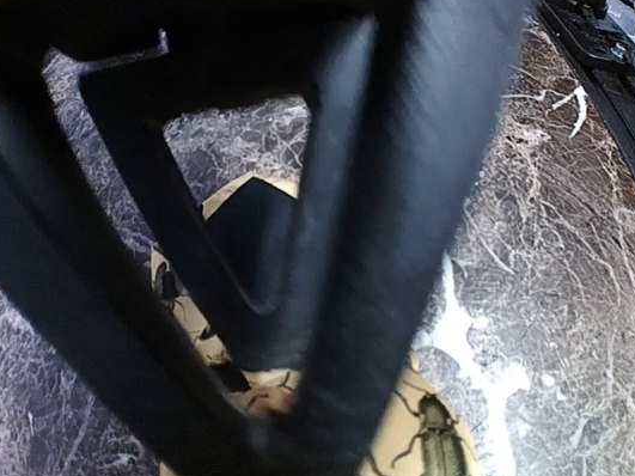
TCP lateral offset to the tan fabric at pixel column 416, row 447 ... Right 2 centimeters.
